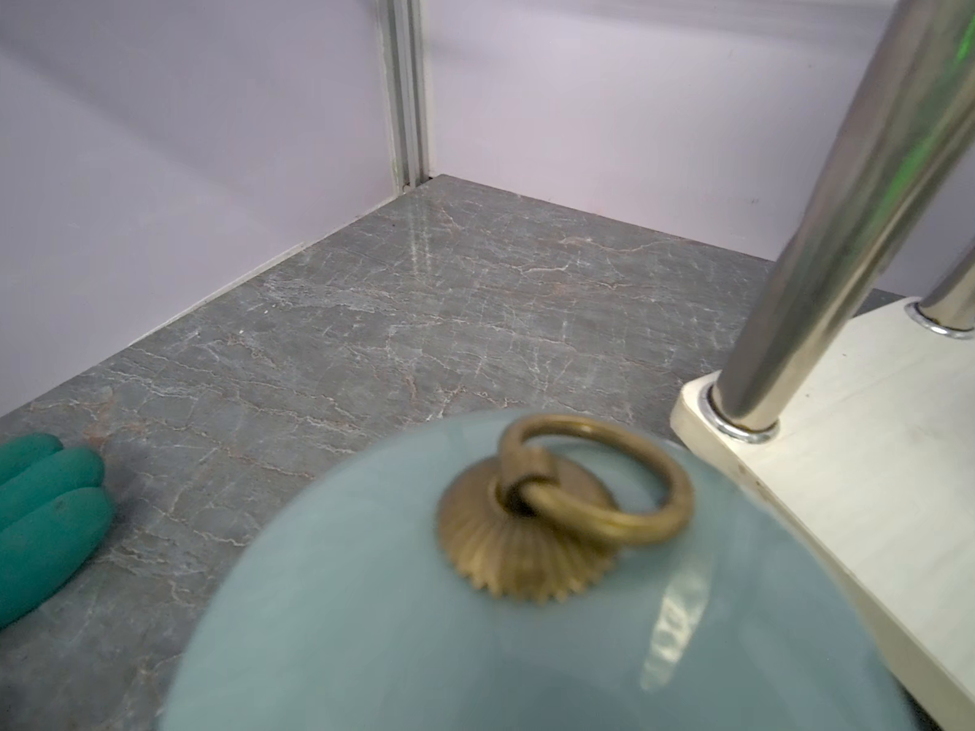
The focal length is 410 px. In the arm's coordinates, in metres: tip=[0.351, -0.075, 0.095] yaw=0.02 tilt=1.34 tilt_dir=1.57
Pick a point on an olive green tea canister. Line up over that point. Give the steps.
Olive green tea canister: at (671, 609)
Where the gripper would land: (485, 702)
Error right in the image ~ 0.022 m
Error up in the image ~ -0.015 m (measured in the arm's xy plane; from this camera angle, the point appears above the landing spot)
Image right, in the arm's axes = (cos(yaw), sin(yaw)) = (cos(0.02), sin(0.02)) = (1.000, 0.020)
Image up, in the arm's axes = (-sin(yaw), cos(yaw)) = (-0.020, 1.000)
Move = error right * image right + error up * image up = 0.022 * (1.000, 0.020) + (-0.015) * (-0.020, 1.000) = (0.022, -0.015) m
Goal = tip + move = (0.351, -0.075) + (0.022, -0.015) = (0.373, -0.090) m
Distance to move = sqrt(0.022**2 + (-0.015)**2) = 0.027 m
Lined up to begin with (within 0.02 m)? 0.027 >= 0.02, so no
